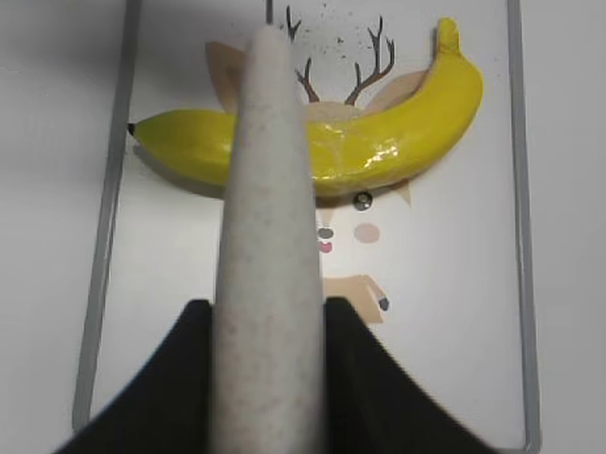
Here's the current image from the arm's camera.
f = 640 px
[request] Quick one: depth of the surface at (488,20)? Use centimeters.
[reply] Roughly 37.7 cm.
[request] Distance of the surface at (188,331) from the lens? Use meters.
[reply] I'd estimate 0.108 m.
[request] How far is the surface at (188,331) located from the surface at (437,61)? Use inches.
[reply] 11.1 in or so.
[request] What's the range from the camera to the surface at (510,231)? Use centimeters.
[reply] It's 34.9 cm away.
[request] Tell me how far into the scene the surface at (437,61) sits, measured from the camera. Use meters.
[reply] I'd estimate 0.352 m.
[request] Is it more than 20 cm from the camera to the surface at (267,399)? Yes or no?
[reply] no
